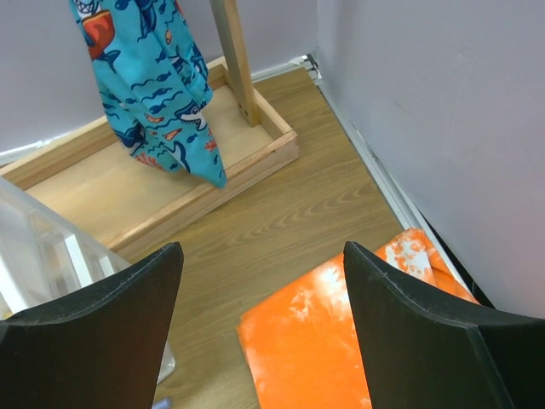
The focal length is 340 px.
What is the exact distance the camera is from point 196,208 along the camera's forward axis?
487 millimetres

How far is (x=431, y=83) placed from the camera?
1.332ft

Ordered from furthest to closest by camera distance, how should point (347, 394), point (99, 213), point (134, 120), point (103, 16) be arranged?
point (99, 213), point (134, 120), point (347, 394), point (103, 16)

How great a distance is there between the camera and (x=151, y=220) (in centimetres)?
45.6

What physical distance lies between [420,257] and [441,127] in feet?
0.546

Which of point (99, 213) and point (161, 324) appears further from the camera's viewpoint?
point (99, 213)

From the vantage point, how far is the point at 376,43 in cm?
47.7

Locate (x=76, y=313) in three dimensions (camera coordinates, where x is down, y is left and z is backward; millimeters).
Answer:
(25, 46, -77)

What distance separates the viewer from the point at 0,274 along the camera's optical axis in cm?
21.4

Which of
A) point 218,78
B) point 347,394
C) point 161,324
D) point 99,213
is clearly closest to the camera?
point 161,324

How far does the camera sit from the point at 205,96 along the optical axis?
1.248ft

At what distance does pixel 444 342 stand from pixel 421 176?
48.2 cm

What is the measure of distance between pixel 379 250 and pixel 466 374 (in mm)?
396

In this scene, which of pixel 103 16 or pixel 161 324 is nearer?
pixel 161 324

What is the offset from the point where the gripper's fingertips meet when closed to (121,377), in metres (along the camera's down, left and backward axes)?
(0.028, 0.036, 0.058)

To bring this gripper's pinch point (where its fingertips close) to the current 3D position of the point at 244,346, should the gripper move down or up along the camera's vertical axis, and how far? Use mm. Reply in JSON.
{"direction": "down", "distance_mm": 142}

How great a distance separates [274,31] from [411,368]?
2.117ft

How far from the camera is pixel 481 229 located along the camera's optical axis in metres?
0.423

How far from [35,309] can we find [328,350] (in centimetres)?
35.0

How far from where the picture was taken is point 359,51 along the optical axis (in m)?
0.525

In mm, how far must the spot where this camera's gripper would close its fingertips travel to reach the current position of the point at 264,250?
330

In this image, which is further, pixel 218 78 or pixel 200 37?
pixel 218 78

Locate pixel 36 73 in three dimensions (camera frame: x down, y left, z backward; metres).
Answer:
(-0.211, 0.379, -0.525)

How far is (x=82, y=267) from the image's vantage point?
32.9 centimetres

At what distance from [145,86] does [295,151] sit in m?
0.255

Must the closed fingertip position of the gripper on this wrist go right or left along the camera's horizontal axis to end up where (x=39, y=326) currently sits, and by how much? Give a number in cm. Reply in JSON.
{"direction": "left", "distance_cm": 3.9}

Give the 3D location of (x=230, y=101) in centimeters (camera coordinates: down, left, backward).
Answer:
(-19.1, 8.1, -61.1)
